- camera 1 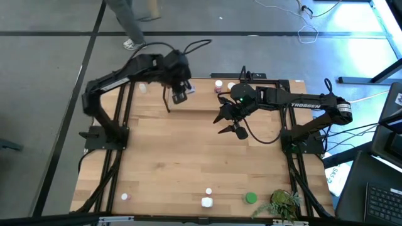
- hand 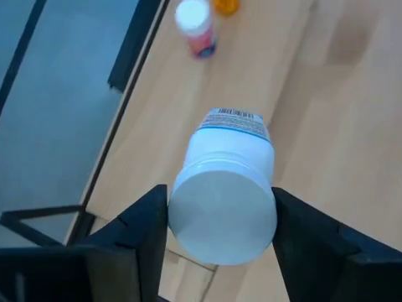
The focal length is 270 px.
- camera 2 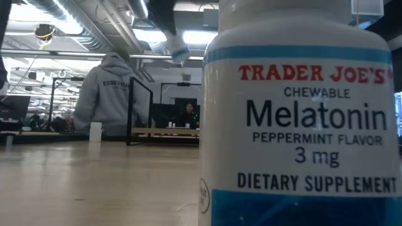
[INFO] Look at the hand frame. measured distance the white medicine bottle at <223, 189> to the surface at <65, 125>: 1.553 meters
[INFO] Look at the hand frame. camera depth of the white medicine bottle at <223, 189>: 0.091 meters
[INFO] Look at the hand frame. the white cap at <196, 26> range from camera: 0.312 meters
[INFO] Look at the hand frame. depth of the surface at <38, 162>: 1.448 meters
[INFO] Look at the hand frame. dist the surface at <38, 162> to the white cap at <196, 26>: 1.451 meters
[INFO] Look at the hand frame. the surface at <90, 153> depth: 1.390 meters
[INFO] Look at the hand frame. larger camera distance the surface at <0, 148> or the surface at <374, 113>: the surface at <0, 148>
